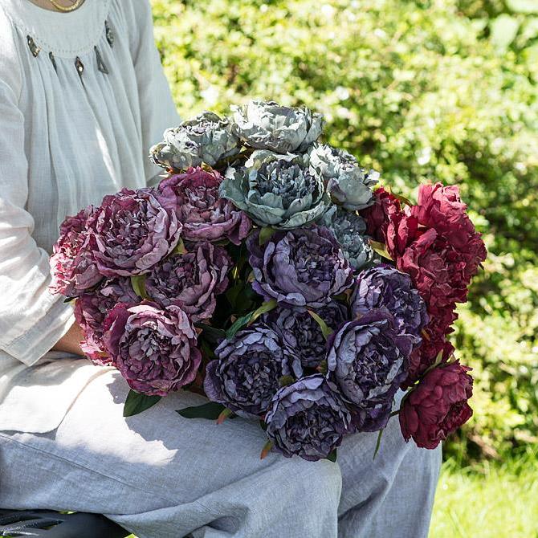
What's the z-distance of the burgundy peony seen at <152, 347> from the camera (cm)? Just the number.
148
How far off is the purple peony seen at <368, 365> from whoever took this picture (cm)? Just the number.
145
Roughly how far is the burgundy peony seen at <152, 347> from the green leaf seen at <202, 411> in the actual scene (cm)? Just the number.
16
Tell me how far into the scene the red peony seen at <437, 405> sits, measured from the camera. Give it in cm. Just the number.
151
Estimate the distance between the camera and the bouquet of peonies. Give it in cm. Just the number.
149
